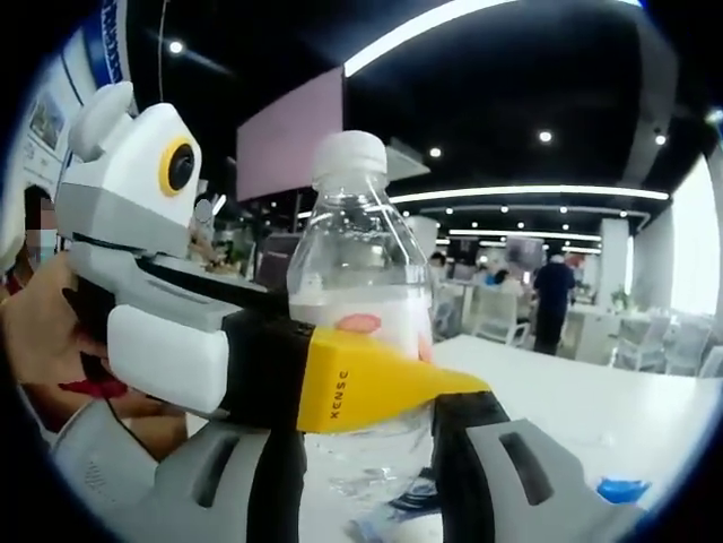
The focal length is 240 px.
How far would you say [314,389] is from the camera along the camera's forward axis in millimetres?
56

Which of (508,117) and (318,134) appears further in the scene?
(508,117)

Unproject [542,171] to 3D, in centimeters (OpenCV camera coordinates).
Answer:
(290.0, -156.8, 295.5)

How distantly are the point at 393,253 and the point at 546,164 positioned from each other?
4.171 meters

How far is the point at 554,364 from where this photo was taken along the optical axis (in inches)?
26.59

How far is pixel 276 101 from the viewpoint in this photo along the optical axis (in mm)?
645

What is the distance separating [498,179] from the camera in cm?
368.3

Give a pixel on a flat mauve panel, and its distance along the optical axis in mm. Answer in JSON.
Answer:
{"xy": [288, 130], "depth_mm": 625}

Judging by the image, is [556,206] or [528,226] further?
[528,226]

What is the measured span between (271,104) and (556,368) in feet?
4.696

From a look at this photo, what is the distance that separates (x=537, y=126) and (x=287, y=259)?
3.132 metres

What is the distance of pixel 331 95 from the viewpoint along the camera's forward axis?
512 mm

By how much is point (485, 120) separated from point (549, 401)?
295.1 cm

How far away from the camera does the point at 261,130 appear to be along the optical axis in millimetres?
711

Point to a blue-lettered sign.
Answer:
[113, 28]

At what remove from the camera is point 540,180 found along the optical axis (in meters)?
3.234

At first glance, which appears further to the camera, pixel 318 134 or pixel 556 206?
pixel 556 206

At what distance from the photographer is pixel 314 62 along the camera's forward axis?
1622 mm

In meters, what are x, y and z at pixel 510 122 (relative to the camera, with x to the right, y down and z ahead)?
(1.725, -1.735, 2.138)
